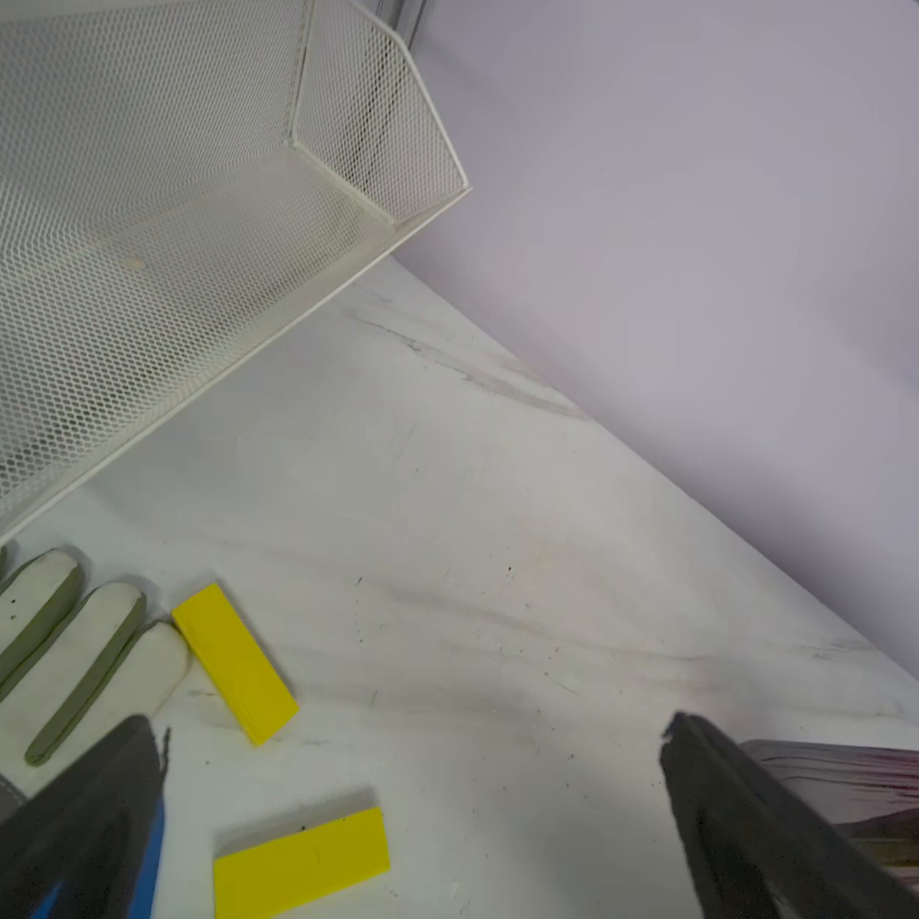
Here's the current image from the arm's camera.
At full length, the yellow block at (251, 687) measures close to 3.6 in.
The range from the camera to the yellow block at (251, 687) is 12.1 in.
